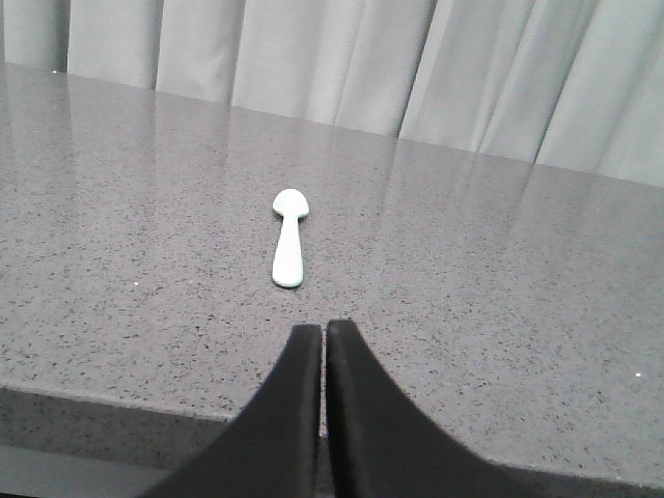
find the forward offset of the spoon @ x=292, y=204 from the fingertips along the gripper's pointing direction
33.4 cm or so.
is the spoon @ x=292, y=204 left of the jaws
Yes
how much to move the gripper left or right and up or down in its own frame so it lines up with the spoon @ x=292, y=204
You'd move 1.9 cm to the left and 7.8 cm down.
